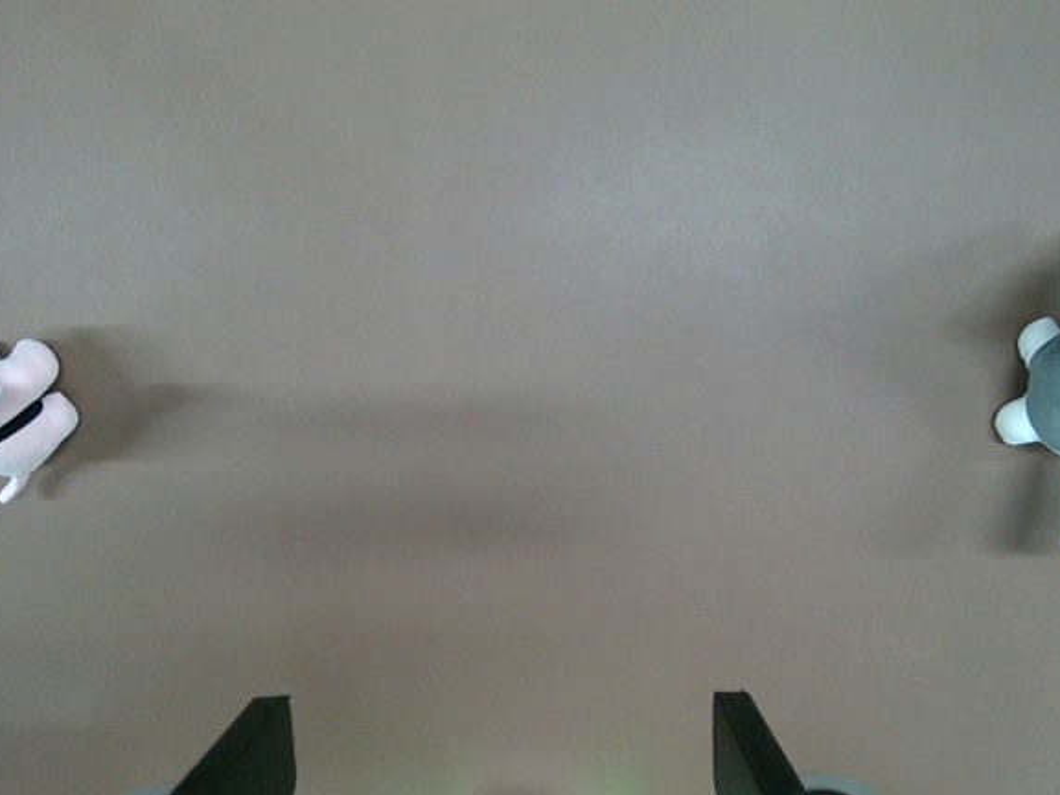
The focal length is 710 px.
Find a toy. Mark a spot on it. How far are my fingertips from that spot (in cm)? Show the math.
Where the fingertips would meet: at (504, 703), depth ≈ 16.4 cm
Toy: at (13, 424), depth ≈ 59.7 cm
Forward = object depth - fingertip depth = 59.7 - 16.4 = 43.3 cm
Right of the fingertips ≈ -44.4 cm
Down from the fingertips ≈ -7.7 cm
Straight-line distance = √(forward² + right² + down²) = √(43.3² + (-44.4)² + (-7.7)²) = 62.5 cm
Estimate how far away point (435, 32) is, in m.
0.577
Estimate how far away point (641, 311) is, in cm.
62.0
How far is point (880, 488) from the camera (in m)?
0.648
